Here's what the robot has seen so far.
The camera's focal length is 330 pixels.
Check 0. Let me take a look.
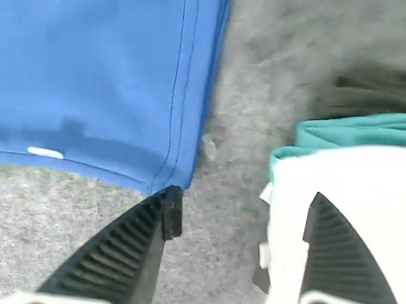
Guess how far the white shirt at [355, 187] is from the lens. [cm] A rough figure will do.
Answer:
15 centimetres
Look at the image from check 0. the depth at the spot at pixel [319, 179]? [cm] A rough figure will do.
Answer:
15 centimetres
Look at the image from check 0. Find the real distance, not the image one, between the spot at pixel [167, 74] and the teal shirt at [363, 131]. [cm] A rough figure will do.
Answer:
10 centimetres
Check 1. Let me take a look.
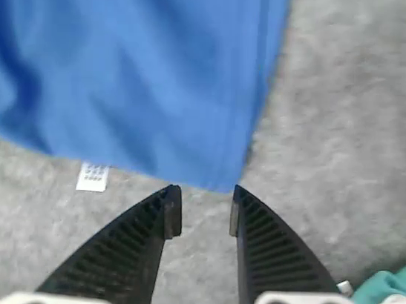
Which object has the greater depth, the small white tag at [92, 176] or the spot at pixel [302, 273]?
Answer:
The small white tag at [92, 176]
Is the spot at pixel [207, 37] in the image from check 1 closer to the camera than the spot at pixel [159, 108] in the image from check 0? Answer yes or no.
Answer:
Yes
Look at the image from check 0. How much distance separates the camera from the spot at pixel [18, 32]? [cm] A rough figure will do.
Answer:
17 centimetres
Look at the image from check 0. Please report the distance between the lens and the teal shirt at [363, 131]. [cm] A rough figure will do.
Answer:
16 centimetres
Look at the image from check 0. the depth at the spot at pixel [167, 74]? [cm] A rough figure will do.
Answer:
18 centimetres
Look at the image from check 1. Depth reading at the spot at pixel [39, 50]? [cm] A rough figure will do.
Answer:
17 centimetres
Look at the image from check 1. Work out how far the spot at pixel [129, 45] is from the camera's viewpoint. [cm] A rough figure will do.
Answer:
17 centimetres
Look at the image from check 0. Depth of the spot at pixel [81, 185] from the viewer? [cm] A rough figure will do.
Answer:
21 centimetres
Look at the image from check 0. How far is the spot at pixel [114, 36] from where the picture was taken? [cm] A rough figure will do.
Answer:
17 centimetres
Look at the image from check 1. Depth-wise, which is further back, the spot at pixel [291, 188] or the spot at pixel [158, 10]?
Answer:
The spot at pixel [291, 188]
